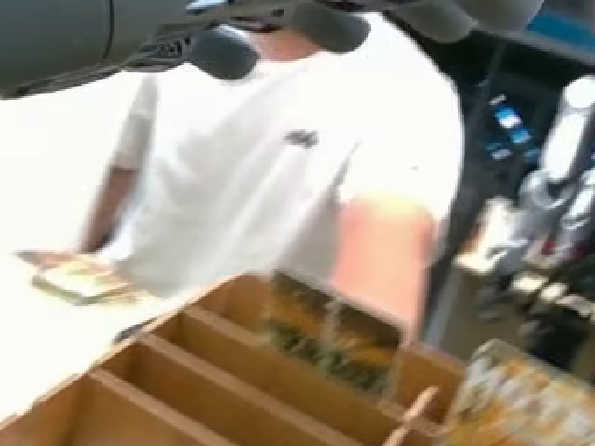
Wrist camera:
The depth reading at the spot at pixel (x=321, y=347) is 11.1in.
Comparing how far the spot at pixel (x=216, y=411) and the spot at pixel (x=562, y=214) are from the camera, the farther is the spot at pixel (x=562, y=214).
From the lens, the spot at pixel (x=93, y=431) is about 10.4in away.
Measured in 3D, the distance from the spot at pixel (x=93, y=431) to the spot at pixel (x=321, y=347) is 3.3in.
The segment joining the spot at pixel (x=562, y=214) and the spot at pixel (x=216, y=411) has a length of 78.3in.
